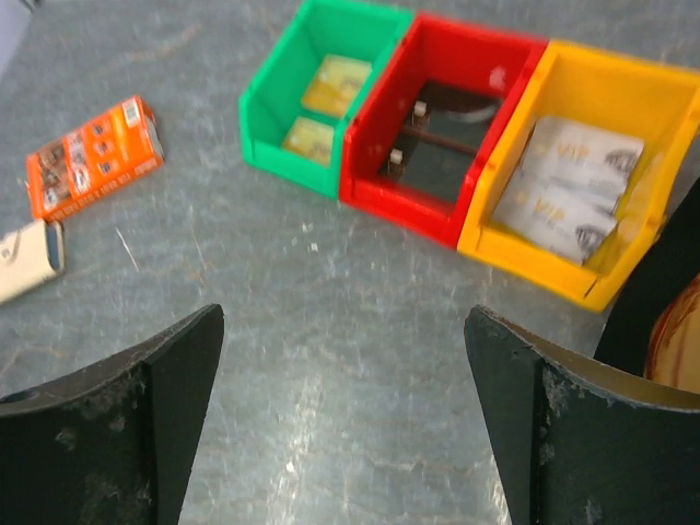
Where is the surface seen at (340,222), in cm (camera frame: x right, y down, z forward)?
(-0.8, -4.2, 43.3)

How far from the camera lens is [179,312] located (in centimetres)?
44.9

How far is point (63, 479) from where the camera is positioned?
0.218 ft

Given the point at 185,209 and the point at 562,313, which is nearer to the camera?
the point at 562,313

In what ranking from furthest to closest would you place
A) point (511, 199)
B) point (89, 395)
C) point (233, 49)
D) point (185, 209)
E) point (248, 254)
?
point (233, 49) → point (185, 209) → point (248, 254) → point (511, 199) → point (89, 395)

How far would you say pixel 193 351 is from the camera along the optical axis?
4.78 inches

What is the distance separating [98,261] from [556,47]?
0.516 meters

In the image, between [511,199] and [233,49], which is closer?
[511,199]

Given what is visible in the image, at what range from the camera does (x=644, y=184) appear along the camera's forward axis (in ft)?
1.054

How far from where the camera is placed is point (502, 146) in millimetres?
325

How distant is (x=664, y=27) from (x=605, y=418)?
49.6 cm

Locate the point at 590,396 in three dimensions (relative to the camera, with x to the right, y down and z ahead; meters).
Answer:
(0.042, 0.023, 0.074)

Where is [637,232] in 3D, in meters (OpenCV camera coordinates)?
(0.199, -0.022, 0.292)

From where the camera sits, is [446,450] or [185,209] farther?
[185,209]

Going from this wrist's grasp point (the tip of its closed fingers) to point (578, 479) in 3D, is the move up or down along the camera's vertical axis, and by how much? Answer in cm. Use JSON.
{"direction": "down", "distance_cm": 2.2}

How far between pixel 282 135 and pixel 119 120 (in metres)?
0.222

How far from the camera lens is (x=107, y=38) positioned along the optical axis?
2.063 feet

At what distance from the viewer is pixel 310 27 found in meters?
0.439

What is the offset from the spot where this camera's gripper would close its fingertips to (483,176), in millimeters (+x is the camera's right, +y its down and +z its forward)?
(104, -83, 172)

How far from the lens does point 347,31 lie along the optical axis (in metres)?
0.437

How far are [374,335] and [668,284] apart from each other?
222 mm

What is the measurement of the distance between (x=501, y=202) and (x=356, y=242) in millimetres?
139

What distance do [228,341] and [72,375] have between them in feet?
1.133

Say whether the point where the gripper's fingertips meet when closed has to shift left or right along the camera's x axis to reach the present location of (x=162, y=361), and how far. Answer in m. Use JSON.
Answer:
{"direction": "left", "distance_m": 0.042}

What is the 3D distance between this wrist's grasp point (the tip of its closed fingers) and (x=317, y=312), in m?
0.263

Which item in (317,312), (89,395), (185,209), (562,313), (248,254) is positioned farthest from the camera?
(185,209)

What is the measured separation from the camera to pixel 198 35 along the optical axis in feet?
1.896
